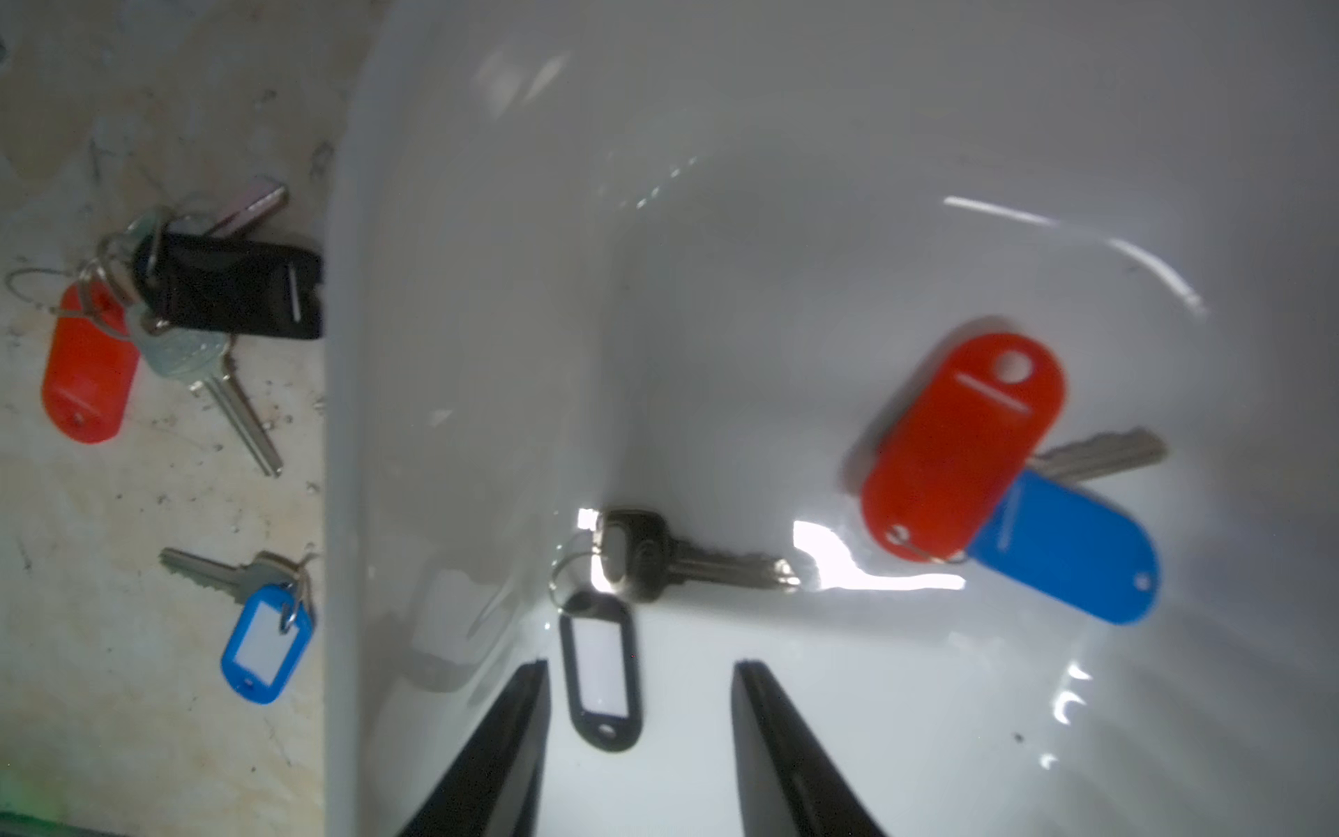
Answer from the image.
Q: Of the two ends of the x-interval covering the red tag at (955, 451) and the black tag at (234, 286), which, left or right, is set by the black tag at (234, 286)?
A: left
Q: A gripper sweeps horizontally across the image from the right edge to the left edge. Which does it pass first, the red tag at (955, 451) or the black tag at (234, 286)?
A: the red tag
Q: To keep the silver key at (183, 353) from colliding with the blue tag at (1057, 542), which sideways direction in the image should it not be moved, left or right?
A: right
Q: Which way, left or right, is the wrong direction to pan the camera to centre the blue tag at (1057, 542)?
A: left
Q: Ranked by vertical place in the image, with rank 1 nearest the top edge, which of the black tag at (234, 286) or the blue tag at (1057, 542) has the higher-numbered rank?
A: the blue tag
